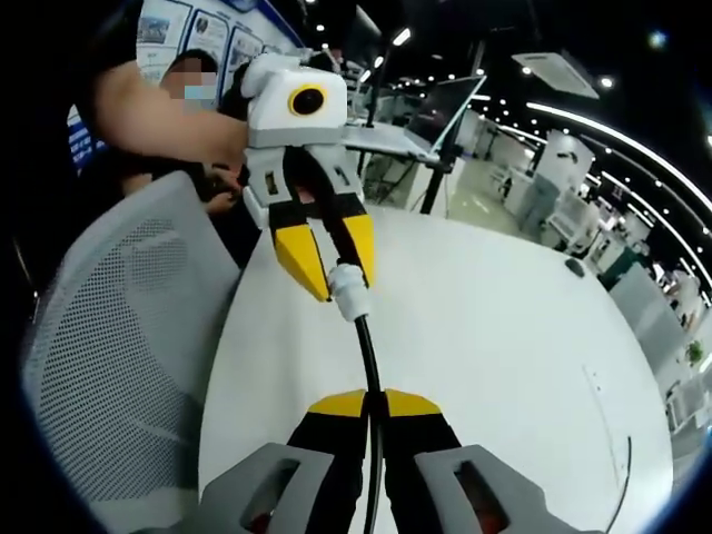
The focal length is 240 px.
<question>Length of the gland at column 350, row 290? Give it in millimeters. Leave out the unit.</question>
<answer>31</answer>
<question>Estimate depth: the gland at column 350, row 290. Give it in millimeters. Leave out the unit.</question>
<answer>126</answer>
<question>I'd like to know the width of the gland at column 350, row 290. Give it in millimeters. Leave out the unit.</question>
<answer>20</answer>
